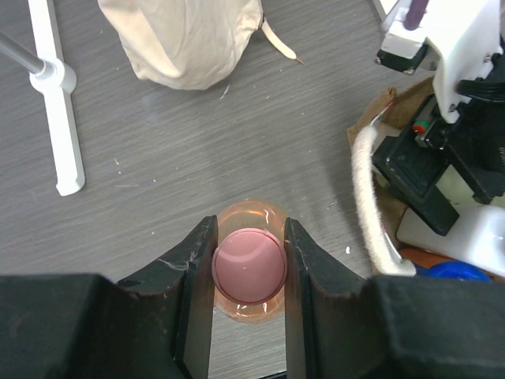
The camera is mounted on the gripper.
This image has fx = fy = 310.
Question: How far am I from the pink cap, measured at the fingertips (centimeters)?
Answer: 3.7 cm.

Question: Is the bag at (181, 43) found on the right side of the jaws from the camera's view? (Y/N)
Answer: N.

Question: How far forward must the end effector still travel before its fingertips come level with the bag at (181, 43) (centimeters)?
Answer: 19.0 cm.

